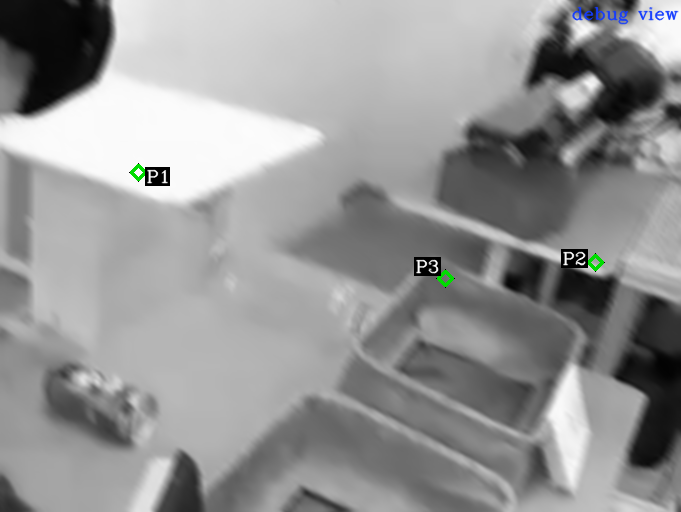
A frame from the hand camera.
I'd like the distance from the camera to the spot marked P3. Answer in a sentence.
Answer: That's 112 centimeters.
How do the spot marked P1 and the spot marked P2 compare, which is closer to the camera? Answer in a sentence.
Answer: I'd say the spot marked P1.
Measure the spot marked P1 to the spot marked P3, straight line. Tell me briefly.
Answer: 69 centimeters or so.
